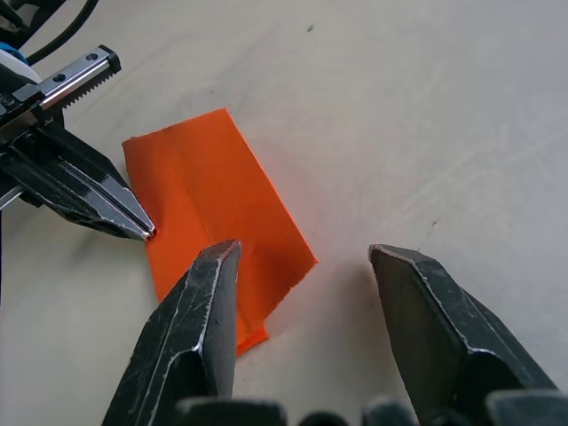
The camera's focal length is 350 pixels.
the spot at (50,106) depth value: 0.151 meters
the spot at (436,125) depth value: 0.127 meters
the spot at (339,384) depth value: 0.097 meters
the spot at (532,358) depth value: 0.059 meters
the spot at (415,198) depth value: 0.117 meters
the spot at (396,358) depth value: 0.084 meters
the spot at (50,106)–the spot at (339,384) distance: 0.160 meters
